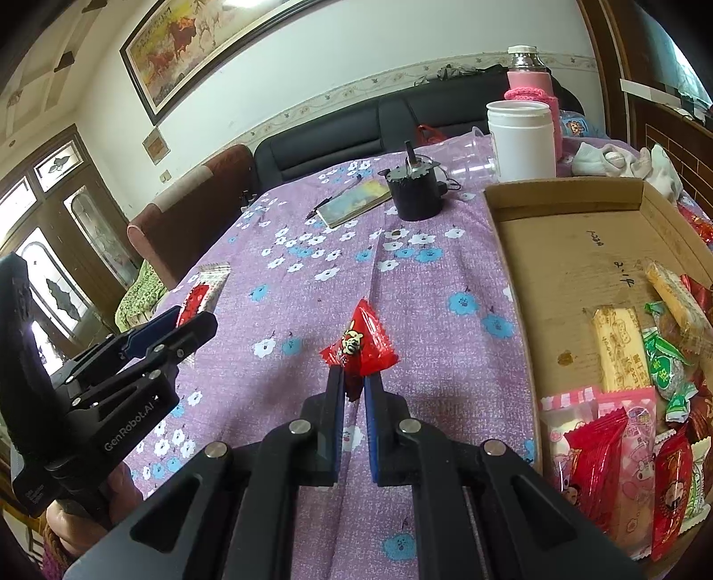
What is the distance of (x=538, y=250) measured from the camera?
191 mm

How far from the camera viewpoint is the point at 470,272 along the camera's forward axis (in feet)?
0.688

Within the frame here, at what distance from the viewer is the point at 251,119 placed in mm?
1459

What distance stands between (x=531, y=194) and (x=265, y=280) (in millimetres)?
314

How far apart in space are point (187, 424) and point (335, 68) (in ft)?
5.605

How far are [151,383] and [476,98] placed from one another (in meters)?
1.452

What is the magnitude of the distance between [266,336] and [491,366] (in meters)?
0.200

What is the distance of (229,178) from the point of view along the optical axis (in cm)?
143.7

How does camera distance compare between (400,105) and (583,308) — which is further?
(400,105)

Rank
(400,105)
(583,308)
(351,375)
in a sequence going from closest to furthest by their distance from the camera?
1. (351,375)
2. (583,308)
3. (400,105)

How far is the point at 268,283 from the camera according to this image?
0.320 m

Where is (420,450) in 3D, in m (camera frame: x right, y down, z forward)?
(0.019, 0.043, 0.068)

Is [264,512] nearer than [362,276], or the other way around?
[264,512]

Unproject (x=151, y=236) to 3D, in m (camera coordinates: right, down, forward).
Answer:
(-0.970, -0.302, 1.021)

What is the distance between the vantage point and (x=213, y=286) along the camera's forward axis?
0.176 metres

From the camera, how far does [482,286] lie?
0.197 meters

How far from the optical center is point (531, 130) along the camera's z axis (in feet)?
0.684
